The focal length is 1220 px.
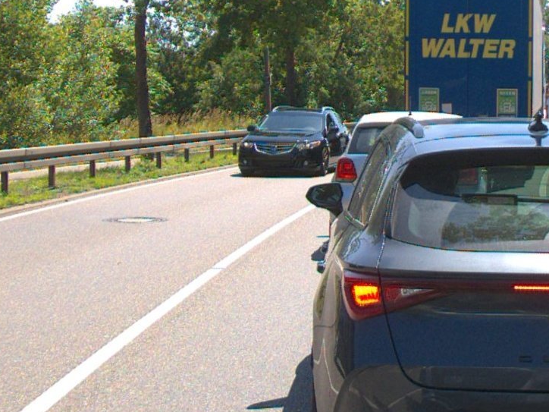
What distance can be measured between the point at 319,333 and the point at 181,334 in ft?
3.03

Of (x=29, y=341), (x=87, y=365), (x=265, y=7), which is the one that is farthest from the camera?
(x=265, y=7)

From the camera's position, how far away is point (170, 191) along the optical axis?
2136cm

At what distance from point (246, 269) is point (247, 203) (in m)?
7.34

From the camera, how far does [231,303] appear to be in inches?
382

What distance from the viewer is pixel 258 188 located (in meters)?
22.2

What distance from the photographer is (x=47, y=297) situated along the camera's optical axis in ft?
33.0

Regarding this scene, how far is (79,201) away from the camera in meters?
19.2

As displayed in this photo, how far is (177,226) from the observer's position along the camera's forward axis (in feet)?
51.1

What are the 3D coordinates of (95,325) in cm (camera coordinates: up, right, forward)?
(-78, -123, 868)

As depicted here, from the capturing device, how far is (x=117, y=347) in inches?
316

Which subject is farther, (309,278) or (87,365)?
(309,278)

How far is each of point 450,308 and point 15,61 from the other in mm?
29032

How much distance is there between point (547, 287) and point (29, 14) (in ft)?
87.9

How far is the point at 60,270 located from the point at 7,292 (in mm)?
1386

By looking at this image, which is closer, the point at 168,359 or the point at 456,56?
the point at 168,359

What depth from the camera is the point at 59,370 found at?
24.0 ft

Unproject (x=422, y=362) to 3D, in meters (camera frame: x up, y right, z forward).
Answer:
(-0.46, 0.46, 3.83)

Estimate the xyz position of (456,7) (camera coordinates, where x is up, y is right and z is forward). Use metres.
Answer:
(3.72, 3.59, 23.74)

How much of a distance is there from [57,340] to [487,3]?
1707 centimetres

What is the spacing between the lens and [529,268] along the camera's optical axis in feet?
12.7

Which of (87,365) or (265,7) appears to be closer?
(87,365)

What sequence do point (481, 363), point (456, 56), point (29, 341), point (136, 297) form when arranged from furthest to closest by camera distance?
point (456, 56), point (136, 297), point (29, 341), point (481, 363)
